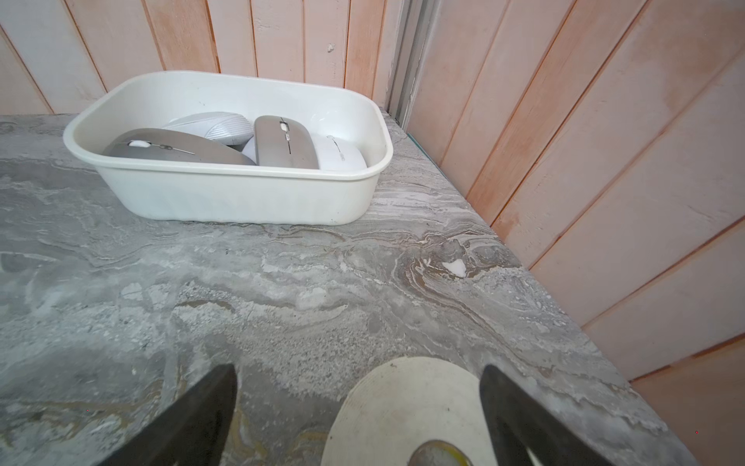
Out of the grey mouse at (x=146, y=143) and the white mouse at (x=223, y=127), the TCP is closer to the grey mouse.
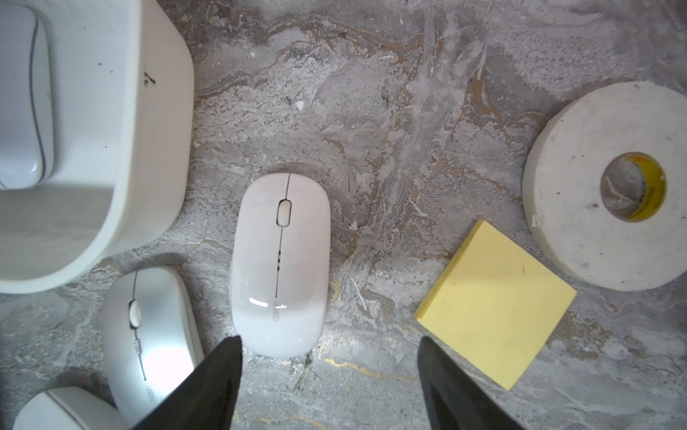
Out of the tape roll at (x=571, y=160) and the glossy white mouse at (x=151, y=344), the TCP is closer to the glossy white mouse.
